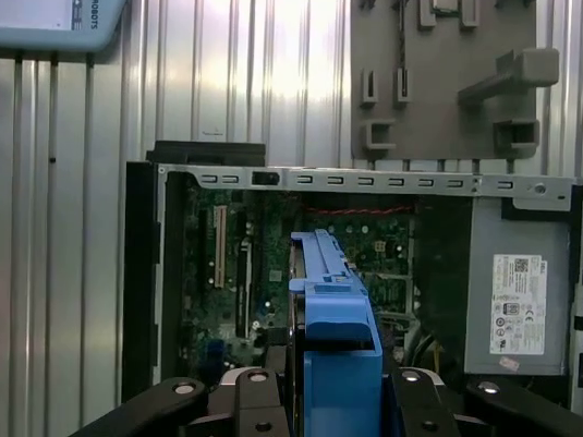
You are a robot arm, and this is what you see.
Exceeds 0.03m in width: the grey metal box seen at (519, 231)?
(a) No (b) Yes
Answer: (b)
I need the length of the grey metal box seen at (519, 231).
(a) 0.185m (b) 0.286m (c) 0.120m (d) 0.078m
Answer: (c)
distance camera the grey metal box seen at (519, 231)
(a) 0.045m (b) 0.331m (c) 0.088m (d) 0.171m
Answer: (b)
